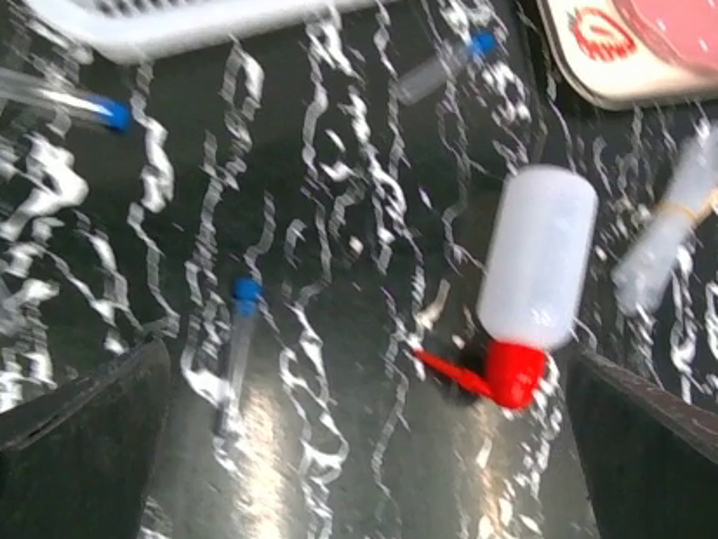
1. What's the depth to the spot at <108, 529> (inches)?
~5 inches.
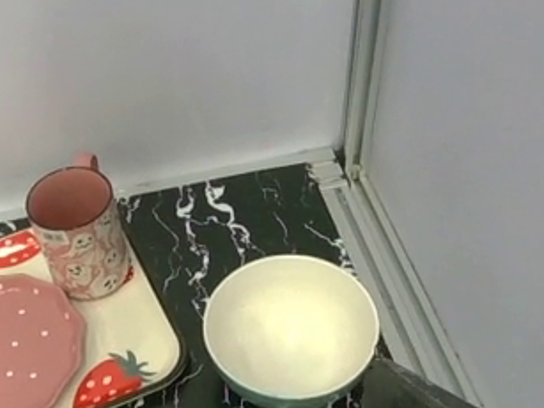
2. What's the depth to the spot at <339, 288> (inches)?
~26 inches.
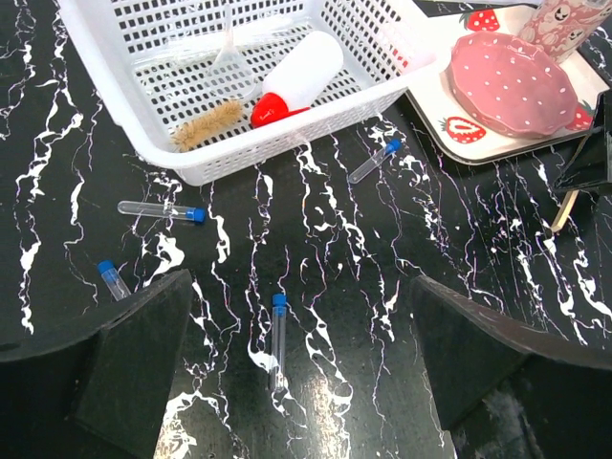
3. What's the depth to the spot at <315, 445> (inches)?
~13 inches.
